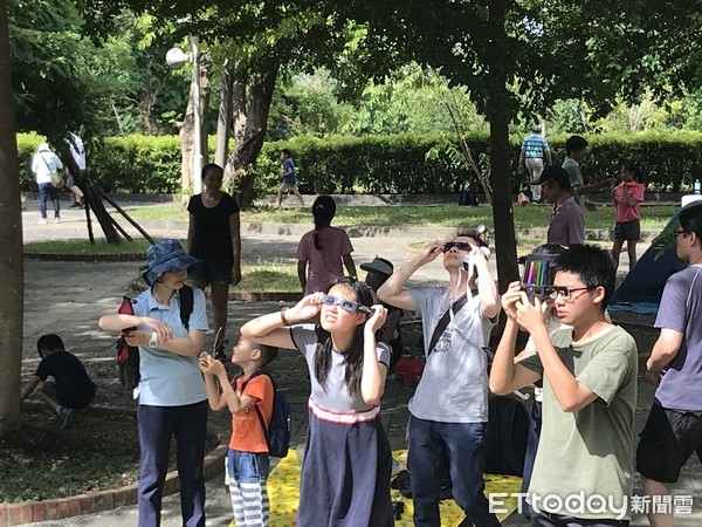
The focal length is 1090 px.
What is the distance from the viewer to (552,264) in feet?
13.6

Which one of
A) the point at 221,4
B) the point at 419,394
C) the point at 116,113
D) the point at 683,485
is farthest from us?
the point at 116,113

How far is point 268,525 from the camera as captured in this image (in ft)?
18.9

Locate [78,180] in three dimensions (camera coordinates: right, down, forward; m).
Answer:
(-4.72, -1.43, 18.92)

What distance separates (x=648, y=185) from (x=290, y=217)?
414 inches

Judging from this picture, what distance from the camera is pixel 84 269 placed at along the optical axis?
17.8 metres

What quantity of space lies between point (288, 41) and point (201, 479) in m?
6.63

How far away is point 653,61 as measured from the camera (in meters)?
11.0

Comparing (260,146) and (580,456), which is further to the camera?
(260,146)

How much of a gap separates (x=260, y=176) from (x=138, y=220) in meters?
4.01

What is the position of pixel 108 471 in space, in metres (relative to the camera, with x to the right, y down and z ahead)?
(-1.55, 1.32, 6.95)

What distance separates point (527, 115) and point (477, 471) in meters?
4.10

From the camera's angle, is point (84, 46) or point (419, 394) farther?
point (84, 46)

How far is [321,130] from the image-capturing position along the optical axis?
4459 centimetres

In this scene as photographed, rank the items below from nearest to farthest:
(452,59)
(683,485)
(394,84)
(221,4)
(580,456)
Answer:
1. (580,456)
2. (683,485)
3. (452,59)
4. (221,4)
5. (394,84)

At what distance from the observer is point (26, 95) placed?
15.1m

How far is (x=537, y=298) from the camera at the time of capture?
3.96 metres

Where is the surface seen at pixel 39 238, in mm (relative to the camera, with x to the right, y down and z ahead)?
(-6413, -517, 22453)

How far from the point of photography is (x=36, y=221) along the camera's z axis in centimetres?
2620

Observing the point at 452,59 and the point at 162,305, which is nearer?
the point at 162,305

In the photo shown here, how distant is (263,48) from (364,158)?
18.9 metres

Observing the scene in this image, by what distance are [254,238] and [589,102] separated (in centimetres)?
1429

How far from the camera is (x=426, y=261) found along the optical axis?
17.8ft
